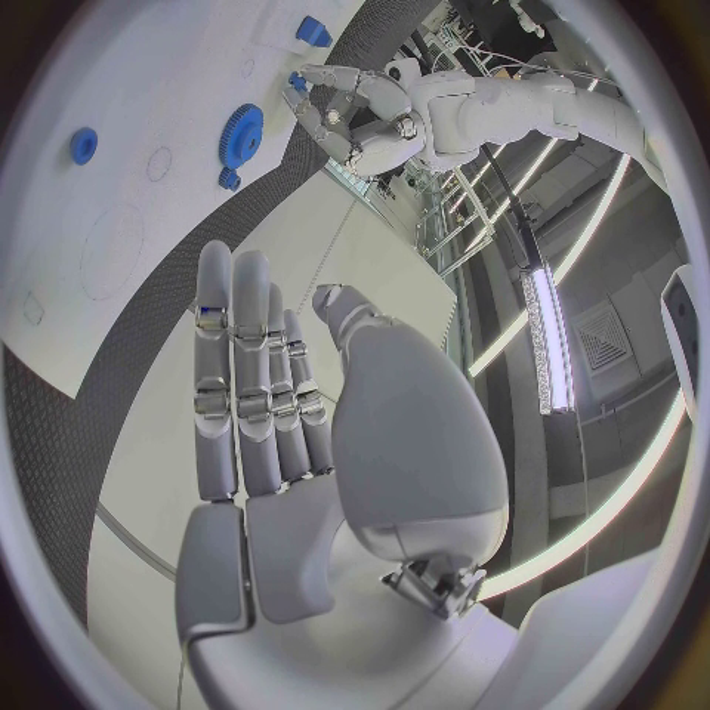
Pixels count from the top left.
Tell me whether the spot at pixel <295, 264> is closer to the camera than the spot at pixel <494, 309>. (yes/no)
yes
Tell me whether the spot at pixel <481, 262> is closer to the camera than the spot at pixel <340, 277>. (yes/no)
no
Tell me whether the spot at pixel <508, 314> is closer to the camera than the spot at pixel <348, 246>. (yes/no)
no
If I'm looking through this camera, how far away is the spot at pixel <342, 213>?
The camera is 100 cm from the spot at pixel <342, 213>.
